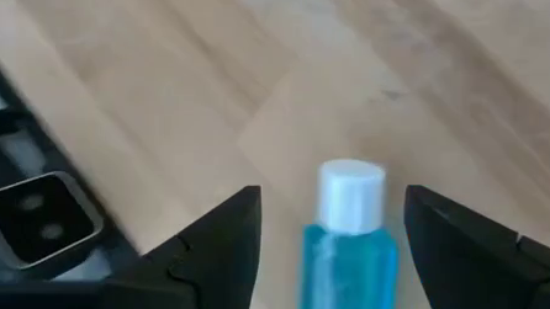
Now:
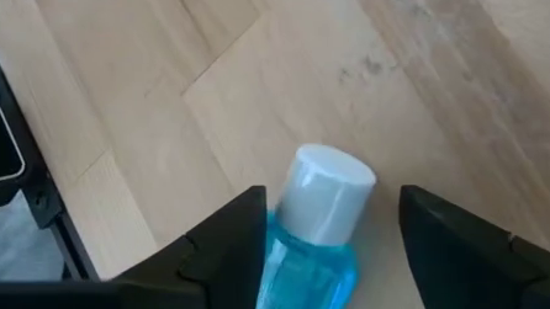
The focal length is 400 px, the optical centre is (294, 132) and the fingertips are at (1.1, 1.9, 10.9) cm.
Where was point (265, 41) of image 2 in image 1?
[298, 86]
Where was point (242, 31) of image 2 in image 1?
[275, 81]
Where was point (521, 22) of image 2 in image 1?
[502, 45]
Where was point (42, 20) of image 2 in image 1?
[91, 94]
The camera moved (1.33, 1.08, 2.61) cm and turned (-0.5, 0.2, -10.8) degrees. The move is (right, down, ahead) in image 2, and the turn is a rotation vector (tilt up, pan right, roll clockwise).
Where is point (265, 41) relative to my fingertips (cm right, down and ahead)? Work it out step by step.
Same point in image 1: (298, 86)
Lens distortion: small
Corrected for the turn = (298, 86) rotated by (0.5, -0.2, 10.8) degrees = (306, 84)
Parallax in y = 84 - 41 = 43 px
Pixels from centre = 84 - 132 = -48 px
Depth = (focal length · move down - pixels from centre · move ahead) / parallax = (400 · 1.08 - (-48) · 2.61) / 43 = (432 - (-125.28)) / 43 = 557.28 / 43 = 13.0 cm
Right of the camera = (x - centre x) · depth / focal length = (265 - 294) · 13.0 / 400 = -0.9 cm
Down from the camera = (y - centre y) · depth / focal length = (41 - 132) · 13.0 / 400 = -3.0 cm
Offset = (right, down, depth) - fingertips = (-0.9, -3.0, 13.0) - (1.1, 1.9, 10.9) = (-2.0, -4.9, 2.1) cm
Between the fingers? no
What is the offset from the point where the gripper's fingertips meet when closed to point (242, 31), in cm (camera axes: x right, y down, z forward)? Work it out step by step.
Same point in image 1: (275, 81)
Lens distortion: small
Corrected for the turn = (275, 81) rotated by (0.5, -0.2, 10.8) degrees = (284, 75)
Parallax in y = 75 - 31 = 44 px
Pixels from centre = 75 - 132 = -57 px
Depth = (focal length · move down - pixels from centre · move ahead) / parallax = (400 · 1.08 - (-57) · 2.61) / 44 = (432 - (-148.77)) / 44 = 580.77 / 44 = 13.2 cm
Right of the camera = (x - centre x) · depth / focal length = (242 - 294) · 13.2 / 400 = -1.7 cm
Down from the camera = (y - centre y) · depth / focal length = (31 - 132) · 13.2 / 400 = -3.3 cm
Offset = (right, down, depth) - fingertips = (-1.7, -3.3, 13.2) - (1.1, 1.9, 10.9) = (-2.8, -5.2, 2.3) cm
Between the fingers? no
